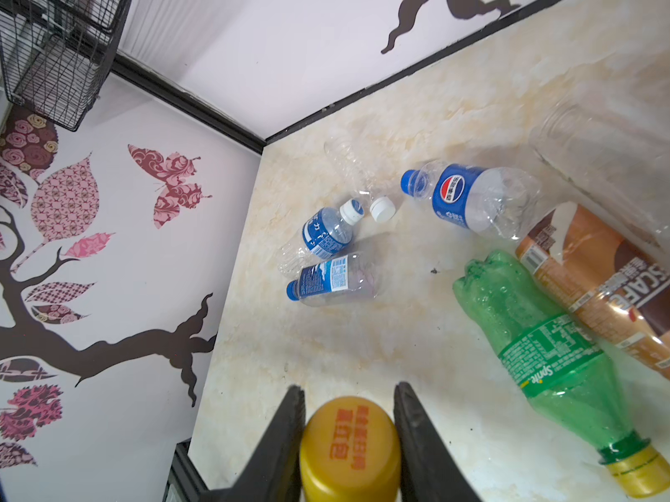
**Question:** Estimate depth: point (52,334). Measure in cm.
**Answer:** 56

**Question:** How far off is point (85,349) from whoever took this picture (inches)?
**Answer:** 23

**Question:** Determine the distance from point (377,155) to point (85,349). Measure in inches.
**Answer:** 26

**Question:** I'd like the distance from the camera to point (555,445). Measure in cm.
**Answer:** 22

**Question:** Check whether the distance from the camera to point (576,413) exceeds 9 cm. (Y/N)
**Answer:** Y

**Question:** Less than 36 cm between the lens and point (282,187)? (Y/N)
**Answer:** N

